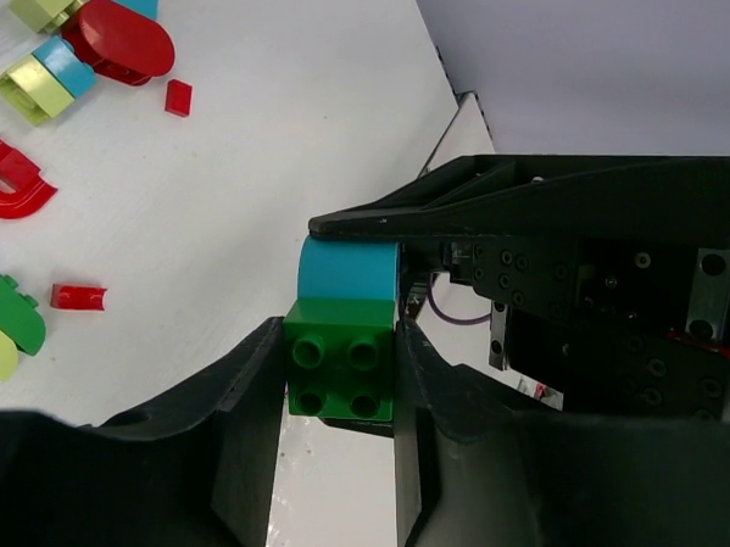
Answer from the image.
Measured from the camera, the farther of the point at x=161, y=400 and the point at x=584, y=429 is the point at x=161, y=400.
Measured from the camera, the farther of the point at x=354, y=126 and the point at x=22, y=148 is the point at x=354, y=126.
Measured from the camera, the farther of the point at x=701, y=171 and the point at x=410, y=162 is the point at x=410, y=162.
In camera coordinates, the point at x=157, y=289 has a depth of 36.1 cm.
